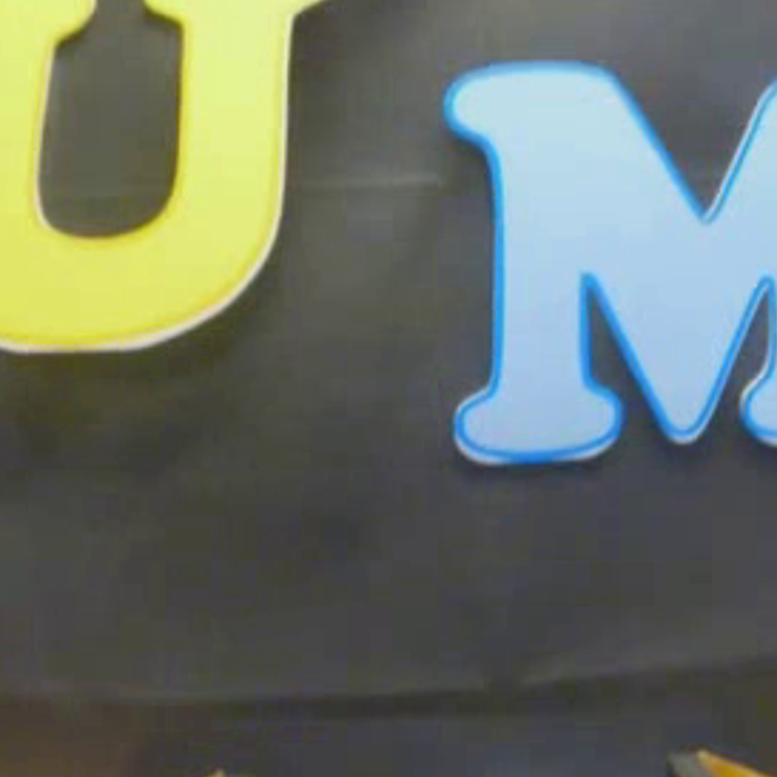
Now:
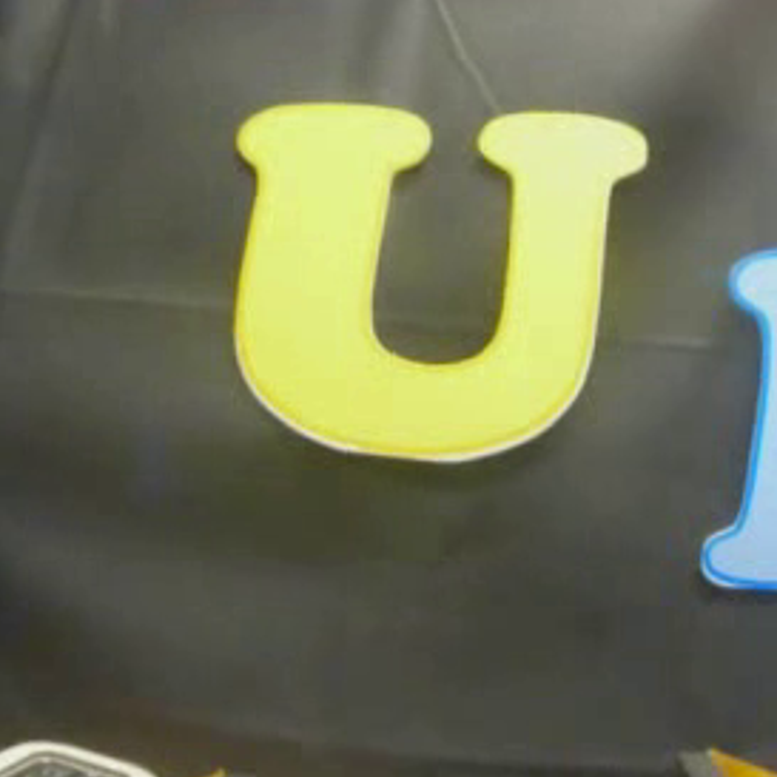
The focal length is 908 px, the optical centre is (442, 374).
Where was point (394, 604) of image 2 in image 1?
[110, 525]
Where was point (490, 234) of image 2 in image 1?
[162, 88]
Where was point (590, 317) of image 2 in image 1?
[277, 160]
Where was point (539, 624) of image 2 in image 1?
[274, 529]
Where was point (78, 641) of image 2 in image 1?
out of view
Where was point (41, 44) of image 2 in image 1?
out of view
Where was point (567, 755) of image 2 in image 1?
[343, 680]
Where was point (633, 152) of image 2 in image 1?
out of view
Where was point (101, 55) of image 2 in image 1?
out of view
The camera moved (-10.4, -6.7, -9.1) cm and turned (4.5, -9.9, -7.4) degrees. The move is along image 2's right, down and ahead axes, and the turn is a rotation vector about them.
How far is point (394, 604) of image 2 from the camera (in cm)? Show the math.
In image 1: (110, 525)
Lens distortion: too large to triangulate
Depth: about 70.9 cm
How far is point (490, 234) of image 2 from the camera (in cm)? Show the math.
In image 1: (162, 88)
Lens distortion: too large to triangulate
Depth: about 76.1 cm
